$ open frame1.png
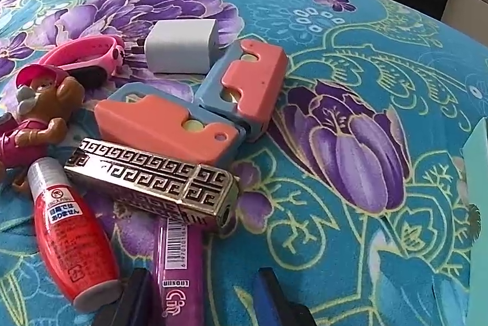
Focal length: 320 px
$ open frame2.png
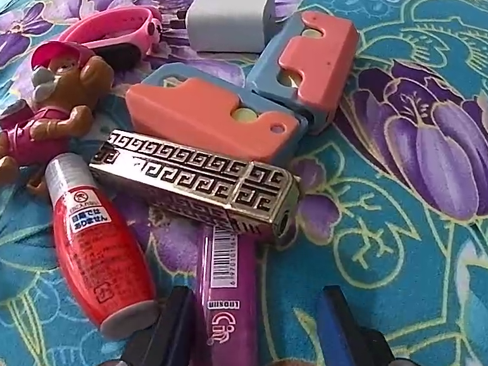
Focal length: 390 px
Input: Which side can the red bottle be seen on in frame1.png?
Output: Left.
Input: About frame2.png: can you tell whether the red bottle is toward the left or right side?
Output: Left.
